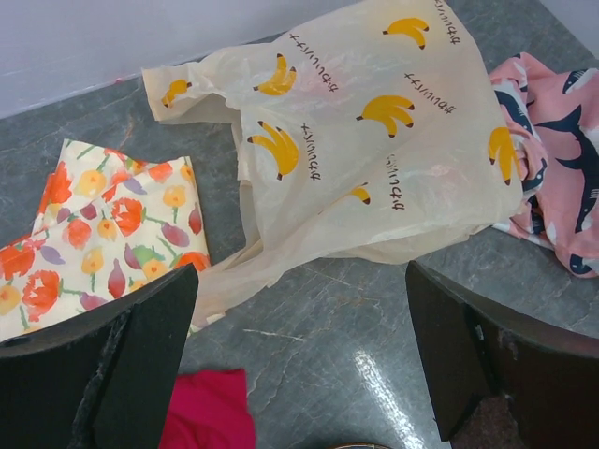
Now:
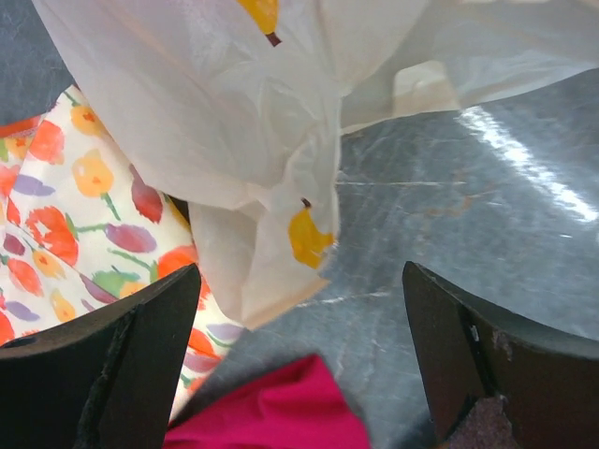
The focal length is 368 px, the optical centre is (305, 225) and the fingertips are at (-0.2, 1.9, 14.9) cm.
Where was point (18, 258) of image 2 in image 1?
[84, 220]
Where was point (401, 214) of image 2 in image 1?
[326, 294]
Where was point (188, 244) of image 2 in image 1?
[205, 254]
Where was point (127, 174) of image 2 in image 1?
[192, 205]
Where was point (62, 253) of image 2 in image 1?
[124, 226]
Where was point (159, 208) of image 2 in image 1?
[200, 228]
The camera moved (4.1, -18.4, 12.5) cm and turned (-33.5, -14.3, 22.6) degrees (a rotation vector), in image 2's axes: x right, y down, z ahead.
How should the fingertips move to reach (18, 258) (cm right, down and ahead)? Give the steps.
In image 1: (84, 220)
Lens distortion: small
With the camera's turn undone = (84, 220) rotated by (33.5, 14.3, -22.6) degrees = (148, 73)
Parallax in y = 73 - 258 = -185 px
Pixels from centre = 73 - 225 = -152 px
Depth = (focal length * move down - pixels from centre * move ahead) / parallax = (368 * (-18.4) - (-152) * 12.5) / (-185) = (-6771.2 - (-1900)) / (-185) = -4871.2 / (-185) = 26.3 cm
Right of the camera: about -20.8 cm
Down from the camera: about 2.4 cm
Offset = (right, down, depth) - fingertips = (-20.8, 2.4, 26.3) - (-0.2, 1.9, 14.9) = (-20.6, 0.5, 11.4) cm
Between the fingers? no
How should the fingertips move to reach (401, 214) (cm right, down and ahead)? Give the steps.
In image 1: (326, 294)
Lens distortion: small
With the camera's turn undone = (326, 294) rotated by (33.5, 14.3, -22.6) degrees = (409, 36)
Parallax in y = 36 - 214 = -178 px
Pixels from centre = 36 - 225 = -189 px
Depth = (focal length * move down - pixels from centre * move ahead) / parallax = (368 * (-18.4) - (-189) * 12.5) / (-178) = (-6771.2 - (-2362.5)) / (-178) = -4408.7 / (-178) = 24.8 cm
Right of the camera = (x - centre x) * depth / focal length = (401 - 305) * 24.8 / 368 = 6.5 cm
Down from the camera = (y - centre y) * depth / focal length = (214 - 225) * 24.8 / 368 = -0.7 cm
Offset = (right, down, depth) - fingertips = (6.5, -0.7, 24.8) - (-0.2, 1.9, 14.9) = (6.7, -2.6, 9.9) cm
Between the fingers? no
